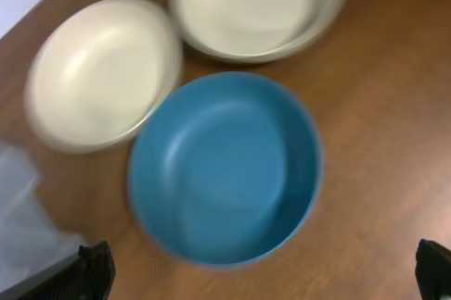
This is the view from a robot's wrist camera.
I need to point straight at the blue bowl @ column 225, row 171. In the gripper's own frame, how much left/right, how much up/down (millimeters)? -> left: 38 / down: 99
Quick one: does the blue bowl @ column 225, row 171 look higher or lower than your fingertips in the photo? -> higher
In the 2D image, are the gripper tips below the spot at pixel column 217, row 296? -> no
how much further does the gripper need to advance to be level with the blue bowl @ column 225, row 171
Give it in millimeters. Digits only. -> 234
